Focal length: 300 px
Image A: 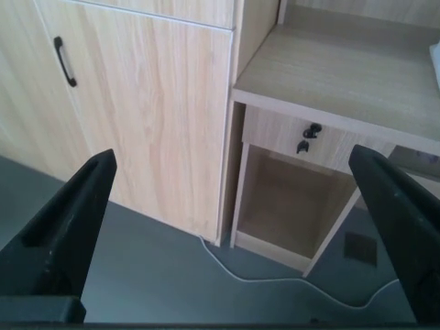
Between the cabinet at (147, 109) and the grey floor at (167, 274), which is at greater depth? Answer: grey floor
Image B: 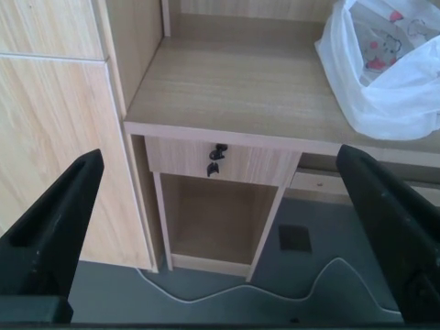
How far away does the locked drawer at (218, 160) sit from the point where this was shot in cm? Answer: 53.2
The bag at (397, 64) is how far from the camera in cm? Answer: 43.2
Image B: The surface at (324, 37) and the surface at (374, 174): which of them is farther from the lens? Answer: surface at (324, 37)
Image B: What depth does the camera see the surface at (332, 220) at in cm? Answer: 109.7
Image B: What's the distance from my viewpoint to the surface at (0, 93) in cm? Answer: 43.0
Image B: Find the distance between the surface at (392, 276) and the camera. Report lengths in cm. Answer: 9.7
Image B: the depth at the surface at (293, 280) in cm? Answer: 95.0
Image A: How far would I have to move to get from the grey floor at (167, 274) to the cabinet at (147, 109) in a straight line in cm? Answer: 53.7
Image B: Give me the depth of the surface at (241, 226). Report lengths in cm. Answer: 93.7
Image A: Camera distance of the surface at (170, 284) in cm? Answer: 90.0
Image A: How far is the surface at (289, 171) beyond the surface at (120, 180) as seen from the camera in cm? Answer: 20.3
